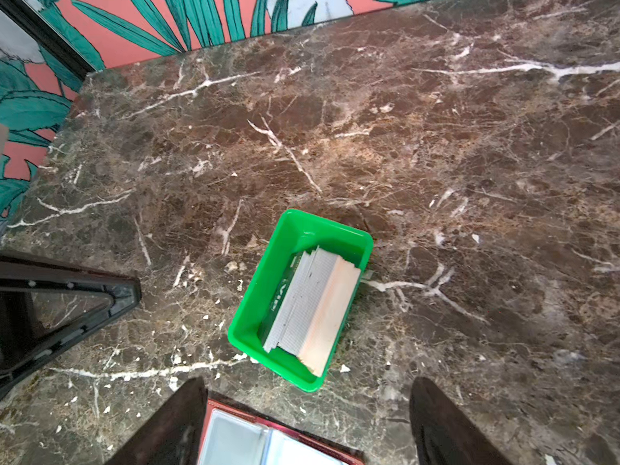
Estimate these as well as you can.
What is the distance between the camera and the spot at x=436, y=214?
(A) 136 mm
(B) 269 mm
(B) 269 mm
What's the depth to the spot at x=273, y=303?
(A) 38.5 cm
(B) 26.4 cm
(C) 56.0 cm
(B) 26.4 cm
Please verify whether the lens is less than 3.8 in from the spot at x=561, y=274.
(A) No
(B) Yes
(A) No
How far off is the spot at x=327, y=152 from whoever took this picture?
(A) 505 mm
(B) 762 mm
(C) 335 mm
(C) 335 mm
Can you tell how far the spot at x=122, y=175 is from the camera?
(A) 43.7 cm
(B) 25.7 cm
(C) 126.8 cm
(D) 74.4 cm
(A) 43.7 cm
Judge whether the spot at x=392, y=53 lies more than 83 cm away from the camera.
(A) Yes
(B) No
(B) No
